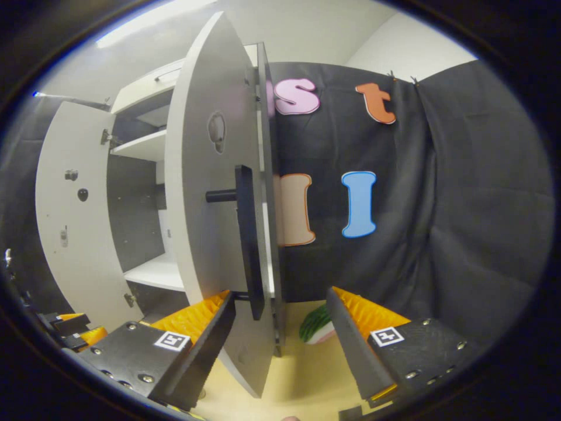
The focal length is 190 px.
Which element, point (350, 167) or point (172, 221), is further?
point (350, 167)

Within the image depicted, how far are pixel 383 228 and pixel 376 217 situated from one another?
62mm

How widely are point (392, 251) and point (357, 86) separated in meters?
0.841

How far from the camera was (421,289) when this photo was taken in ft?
2.177

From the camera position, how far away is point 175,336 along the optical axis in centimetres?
6.1

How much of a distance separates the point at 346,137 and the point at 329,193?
0.266m

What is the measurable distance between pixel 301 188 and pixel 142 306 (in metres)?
0.810

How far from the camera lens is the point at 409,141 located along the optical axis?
1.993 feet

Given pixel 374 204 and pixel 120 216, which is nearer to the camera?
pixel 120 216

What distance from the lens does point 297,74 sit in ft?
2.021

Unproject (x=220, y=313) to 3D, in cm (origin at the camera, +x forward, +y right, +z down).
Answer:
(10.0, -3.9, 7.7)

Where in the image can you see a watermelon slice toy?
[318,324]

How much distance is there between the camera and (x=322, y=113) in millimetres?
640

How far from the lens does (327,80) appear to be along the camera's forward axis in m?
0.612

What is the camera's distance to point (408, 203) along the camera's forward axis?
64.5 cm

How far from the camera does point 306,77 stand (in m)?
0.616

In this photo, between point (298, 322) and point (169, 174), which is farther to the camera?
point (298, 322)

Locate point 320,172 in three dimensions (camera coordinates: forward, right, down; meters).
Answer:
(0.675, 0.151, -0.163)
